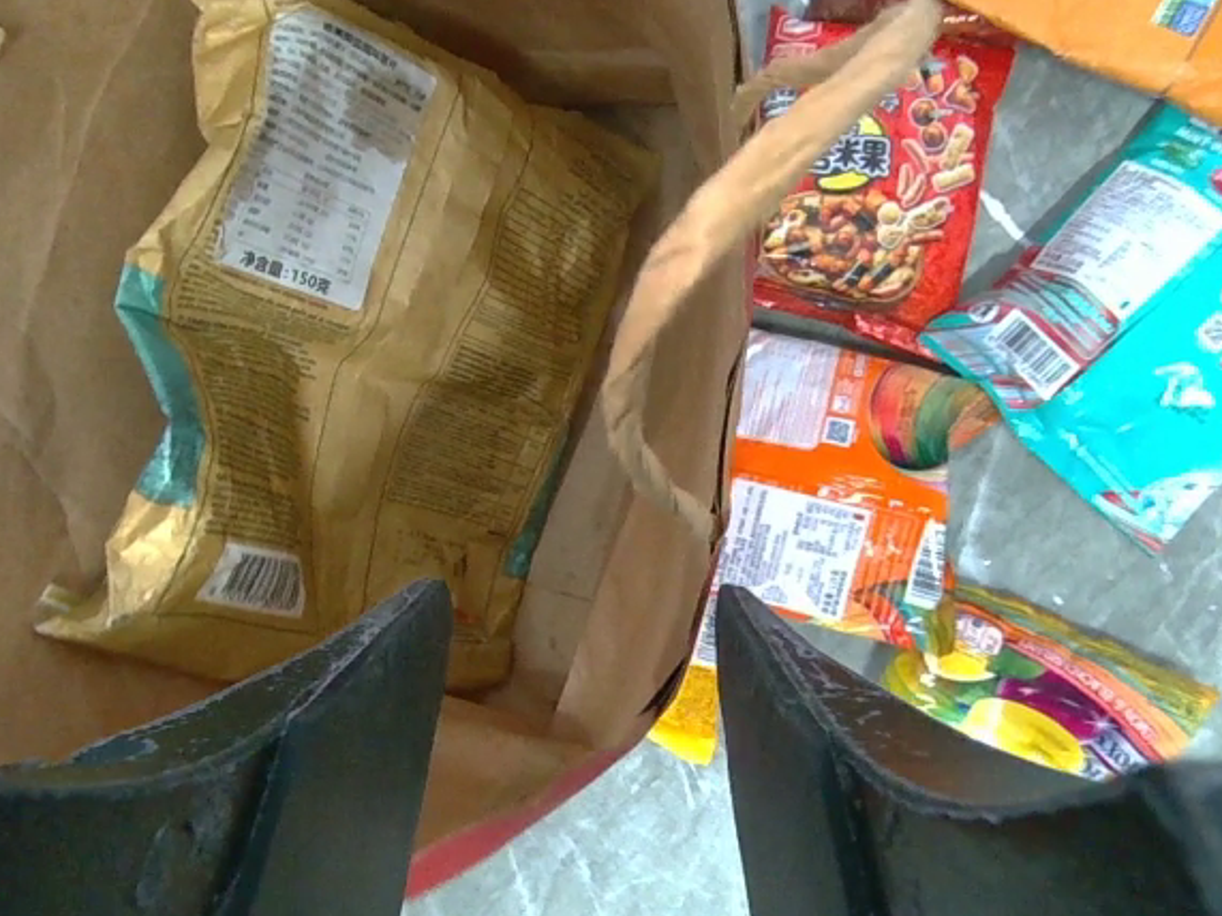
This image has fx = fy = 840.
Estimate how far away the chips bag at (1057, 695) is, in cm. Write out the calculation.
Actual size ≈ 10.4 cm
Endpoints: (953, 649), (1182, 750)
Size in the image = √((1182 − 953)² + (750 − 649)²) = 250 px
Depth = focal length × actual size ÷ size in the image = 840 × 10.4 ÷ 250 = 34.9 cm
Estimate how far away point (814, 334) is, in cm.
40.0
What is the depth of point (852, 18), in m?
0.368
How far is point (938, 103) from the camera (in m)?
0.361
